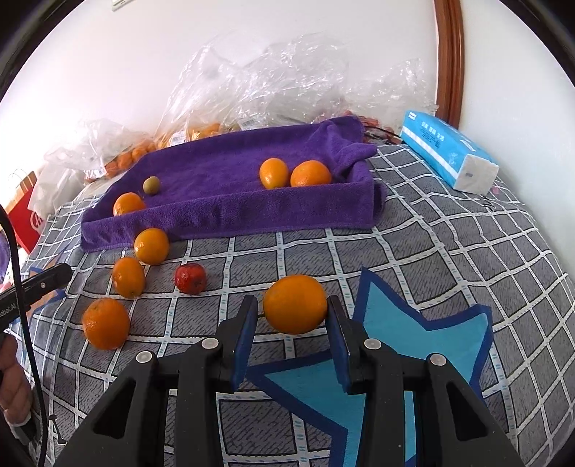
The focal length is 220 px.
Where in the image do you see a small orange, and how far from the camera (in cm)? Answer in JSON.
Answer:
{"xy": [295, 304], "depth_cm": 9.6}

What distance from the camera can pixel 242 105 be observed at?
0.359m

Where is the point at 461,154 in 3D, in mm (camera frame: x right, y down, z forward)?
(205, -97, 193)

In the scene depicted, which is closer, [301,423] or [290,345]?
[301,423]

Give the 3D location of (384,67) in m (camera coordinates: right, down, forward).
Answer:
(0.226, -0.402, 0.388)

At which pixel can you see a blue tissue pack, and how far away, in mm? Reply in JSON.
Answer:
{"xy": [446, 154], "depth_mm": 219}

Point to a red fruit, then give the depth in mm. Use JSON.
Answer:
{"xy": [190, 278], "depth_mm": 145}

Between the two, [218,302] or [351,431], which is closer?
[351,431]

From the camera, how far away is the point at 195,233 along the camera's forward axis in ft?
0.640

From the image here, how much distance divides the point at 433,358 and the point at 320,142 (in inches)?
12.16

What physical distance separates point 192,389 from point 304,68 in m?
0.379

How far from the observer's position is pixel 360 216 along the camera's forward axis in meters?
0.182

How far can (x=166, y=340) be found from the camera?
0.122 m

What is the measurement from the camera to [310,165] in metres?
0.210

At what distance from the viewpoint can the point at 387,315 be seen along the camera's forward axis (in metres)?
0.126

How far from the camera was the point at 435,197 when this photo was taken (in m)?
0.201

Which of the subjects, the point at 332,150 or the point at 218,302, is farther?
the point at 332,150

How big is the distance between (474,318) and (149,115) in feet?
2.245

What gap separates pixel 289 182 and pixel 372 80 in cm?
40.2

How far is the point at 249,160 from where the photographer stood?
312 millimetres
